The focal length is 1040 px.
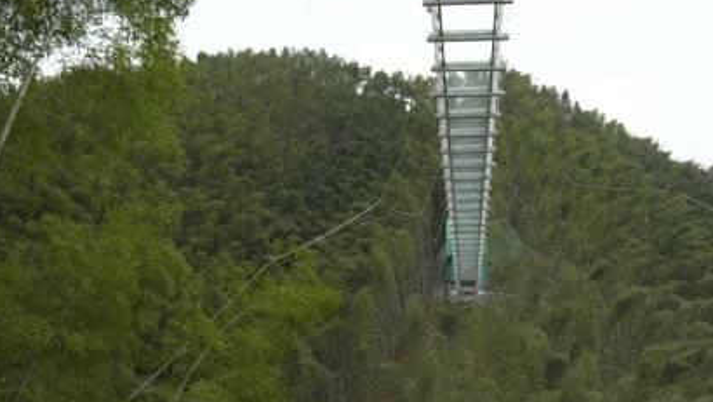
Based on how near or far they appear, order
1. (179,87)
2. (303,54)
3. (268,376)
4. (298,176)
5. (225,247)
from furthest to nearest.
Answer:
(303,54) > (298,176) > (225,247) > (268,376) > (179,87)

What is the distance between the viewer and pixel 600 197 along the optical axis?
22.6m

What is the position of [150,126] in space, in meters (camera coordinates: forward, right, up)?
(5.62, -1.08, 0.40)

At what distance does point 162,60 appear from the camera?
5.43 meters

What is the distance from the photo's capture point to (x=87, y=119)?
5.56 meters

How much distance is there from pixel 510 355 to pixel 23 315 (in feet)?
33.9

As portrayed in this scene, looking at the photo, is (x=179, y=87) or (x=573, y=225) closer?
(x=179, y=87)

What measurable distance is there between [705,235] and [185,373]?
1679cm

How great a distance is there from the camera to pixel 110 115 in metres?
5.57

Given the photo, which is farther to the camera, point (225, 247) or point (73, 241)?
point (225, 247)

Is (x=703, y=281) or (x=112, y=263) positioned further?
(x=703, y=281)

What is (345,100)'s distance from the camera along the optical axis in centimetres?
2941

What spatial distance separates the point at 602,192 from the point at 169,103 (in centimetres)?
1808

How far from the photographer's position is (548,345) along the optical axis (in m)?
14.7

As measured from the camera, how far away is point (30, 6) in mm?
4882

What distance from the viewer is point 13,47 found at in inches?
196

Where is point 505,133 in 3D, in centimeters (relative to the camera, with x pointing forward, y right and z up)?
(2529, 363, 166)

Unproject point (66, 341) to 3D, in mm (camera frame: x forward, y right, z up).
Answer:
(5835, -1562, -763)

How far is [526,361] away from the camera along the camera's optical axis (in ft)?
46.4

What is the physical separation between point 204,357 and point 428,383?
7.17 meters

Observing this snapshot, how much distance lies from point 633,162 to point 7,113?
22.8 m

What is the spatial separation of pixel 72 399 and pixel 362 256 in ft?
39.3

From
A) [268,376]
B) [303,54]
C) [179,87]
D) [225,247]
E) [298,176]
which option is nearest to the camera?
[179,87]
